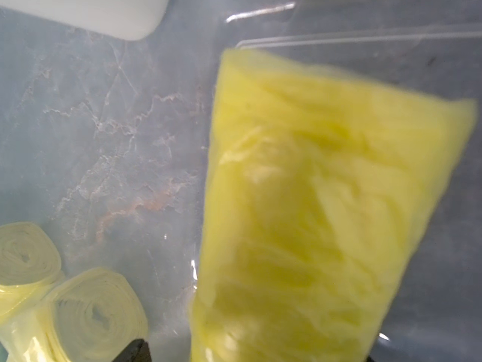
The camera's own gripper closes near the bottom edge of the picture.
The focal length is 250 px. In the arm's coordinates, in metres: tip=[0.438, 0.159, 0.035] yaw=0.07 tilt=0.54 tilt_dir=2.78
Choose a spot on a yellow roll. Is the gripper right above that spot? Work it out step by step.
Yellow roll: pixel (15, 262)
Spot straight below the gripper: (267, 319)
Gap right in the image: about -0.184 m
Gap up in the image: about -0.004 m
Image right, in the arm's axes = (cos(yaw), sin(yaw)) = (cos(0.07), sin(0.07)) = (0.998, 0.070)
Image up, in the arm's axes = (-sin(yaw), cos(yaw)) = (-0.070, 0.998)
Move = gap right * image right + gap up * image up = -0.184 * (0.998, 0.070) + (-0.004) * (-0.070, 0.998) = (-0.183, -0.017) m
New position = tip + move = (0.438, 0.159) + (-0.183, -0.017) = (0.255, 0.142) m
Distance to move = sqrt((-0.183)^2 + (-0.017)^2) = 0.184 m
Lined up (within 0.02 m)? 0.184 >= 0.02, so no
